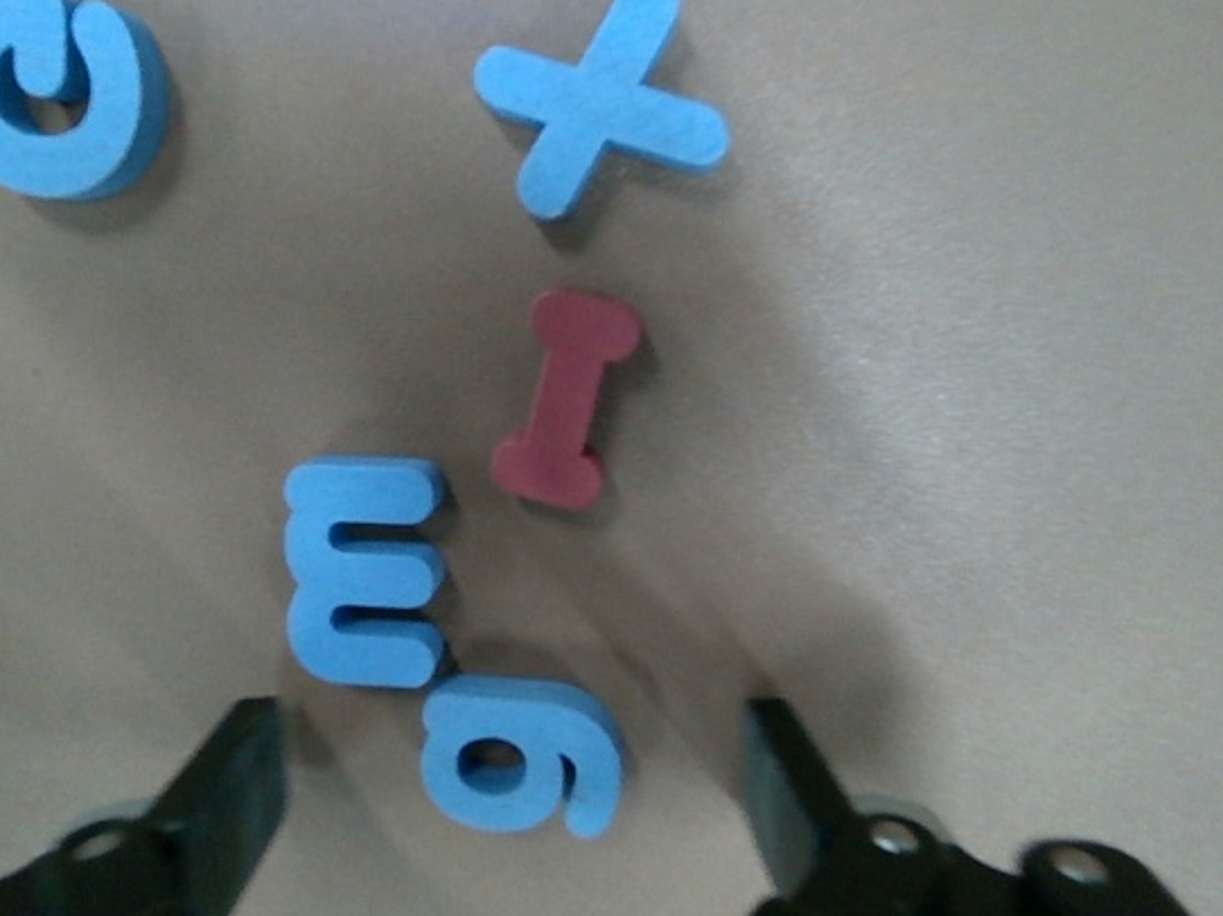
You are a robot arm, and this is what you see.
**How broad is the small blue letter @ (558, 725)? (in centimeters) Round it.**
roughly 3 centimeters

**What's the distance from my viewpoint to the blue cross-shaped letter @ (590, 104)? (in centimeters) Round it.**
roughly 13 centimeters

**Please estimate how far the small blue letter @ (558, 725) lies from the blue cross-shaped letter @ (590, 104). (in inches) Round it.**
roughly 4 inches

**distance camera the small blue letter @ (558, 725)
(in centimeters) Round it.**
roughly 14 centimeters

